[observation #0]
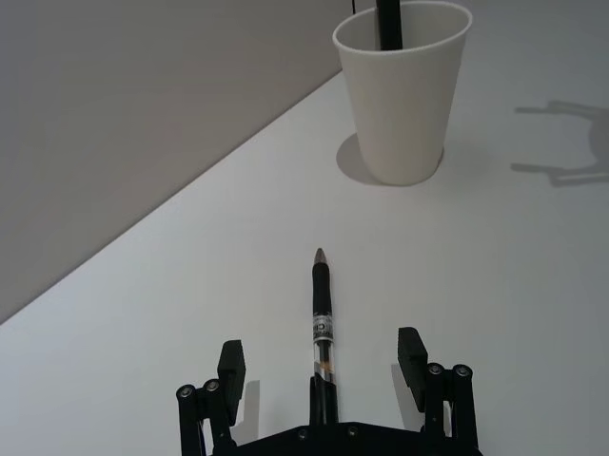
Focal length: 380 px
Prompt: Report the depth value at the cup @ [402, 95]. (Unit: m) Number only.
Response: 0.240

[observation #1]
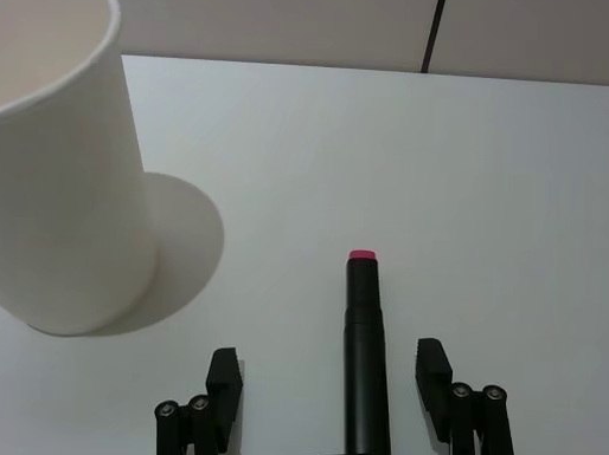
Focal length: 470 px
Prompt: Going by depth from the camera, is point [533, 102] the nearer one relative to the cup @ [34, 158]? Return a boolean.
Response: false

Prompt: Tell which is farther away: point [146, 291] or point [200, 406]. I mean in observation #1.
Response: point [146, 291]

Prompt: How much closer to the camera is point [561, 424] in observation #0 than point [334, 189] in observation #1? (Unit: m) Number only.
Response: 0.089

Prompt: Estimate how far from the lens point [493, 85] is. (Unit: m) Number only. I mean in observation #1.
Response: 0.313

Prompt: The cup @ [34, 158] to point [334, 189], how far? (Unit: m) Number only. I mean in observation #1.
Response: 0.164

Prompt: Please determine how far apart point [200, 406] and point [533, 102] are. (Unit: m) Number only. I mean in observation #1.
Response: 0.282

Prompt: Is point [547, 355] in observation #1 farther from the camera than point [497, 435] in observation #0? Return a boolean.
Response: true

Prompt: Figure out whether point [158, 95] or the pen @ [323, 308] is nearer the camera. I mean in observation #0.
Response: pen @ [323, 308]

